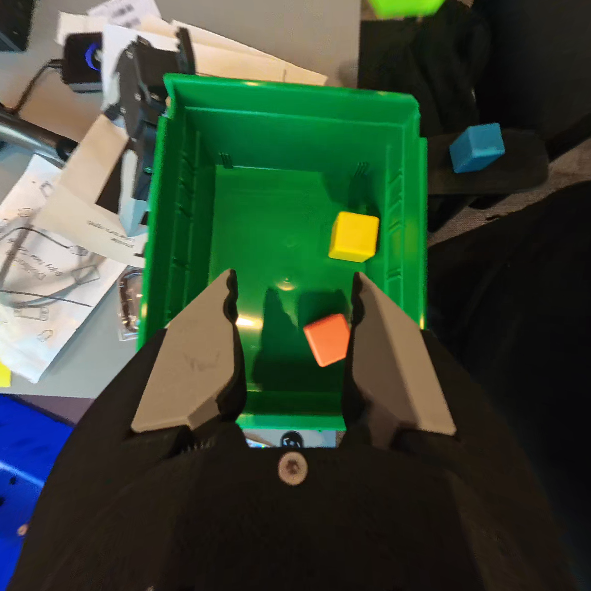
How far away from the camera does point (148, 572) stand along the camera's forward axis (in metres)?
0.04

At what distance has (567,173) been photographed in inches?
41.12

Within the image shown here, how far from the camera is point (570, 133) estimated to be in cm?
40.2

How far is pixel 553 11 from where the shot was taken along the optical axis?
0.41 m

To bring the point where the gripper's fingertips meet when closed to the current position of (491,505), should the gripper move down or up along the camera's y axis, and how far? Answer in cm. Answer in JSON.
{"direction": "down", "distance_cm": 5.6}

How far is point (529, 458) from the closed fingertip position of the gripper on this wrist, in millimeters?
236

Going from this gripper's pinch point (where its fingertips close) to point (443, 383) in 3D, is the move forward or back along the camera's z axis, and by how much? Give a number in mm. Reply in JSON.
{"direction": "back", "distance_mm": 81}

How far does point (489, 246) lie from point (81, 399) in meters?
0.60

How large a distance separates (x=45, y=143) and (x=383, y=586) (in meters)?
0.42

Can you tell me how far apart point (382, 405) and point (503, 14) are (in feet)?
2.65

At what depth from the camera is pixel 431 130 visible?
0.49 metres

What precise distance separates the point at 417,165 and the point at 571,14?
0.50m

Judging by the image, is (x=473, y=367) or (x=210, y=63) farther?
(x=210, y=63)

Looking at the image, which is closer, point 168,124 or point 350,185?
point 168,124

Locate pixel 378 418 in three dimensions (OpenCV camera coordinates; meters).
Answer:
(0.022, 0.033, 0.066)

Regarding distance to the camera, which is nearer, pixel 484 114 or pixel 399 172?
pixel 399 172

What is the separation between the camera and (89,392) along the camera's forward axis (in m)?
0.30

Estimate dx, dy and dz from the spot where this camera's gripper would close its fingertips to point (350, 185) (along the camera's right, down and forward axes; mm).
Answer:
(67, -118, 147)

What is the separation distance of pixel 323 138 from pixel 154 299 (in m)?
0.22

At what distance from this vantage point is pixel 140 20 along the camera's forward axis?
32.7 centimetres

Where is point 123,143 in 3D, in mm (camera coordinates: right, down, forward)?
(-213, -188, 308)

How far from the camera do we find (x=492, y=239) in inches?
11.62

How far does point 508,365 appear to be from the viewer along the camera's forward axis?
22.1 centimetres

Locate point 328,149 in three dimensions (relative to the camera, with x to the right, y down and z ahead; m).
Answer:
(0.036, -0.155, 0.264)

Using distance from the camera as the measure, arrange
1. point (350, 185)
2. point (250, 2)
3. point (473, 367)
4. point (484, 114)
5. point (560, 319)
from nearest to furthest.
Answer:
point (560, 319)
point (473, 367)
point (350, 185)
point (250, 2)
point (484, 114)

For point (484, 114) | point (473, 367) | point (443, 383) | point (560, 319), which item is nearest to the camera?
point (443, 383)

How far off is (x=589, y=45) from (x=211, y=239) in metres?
0.63
